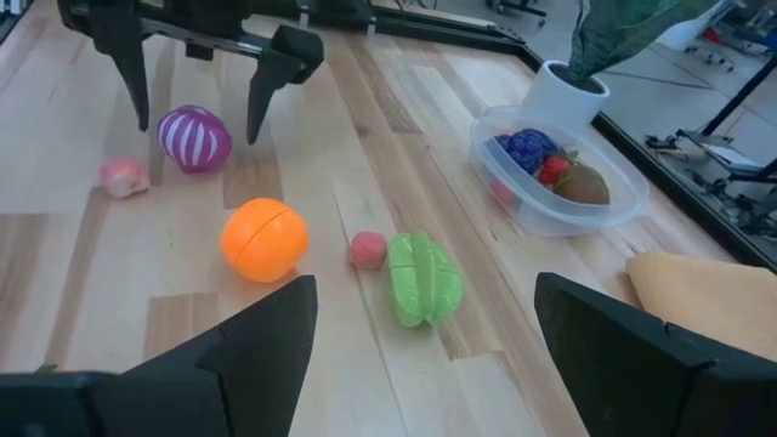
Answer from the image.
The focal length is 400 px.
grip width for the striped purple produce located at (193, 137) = 4.6 centimetres
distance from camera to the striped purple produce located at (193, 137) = 28.7 centimetres
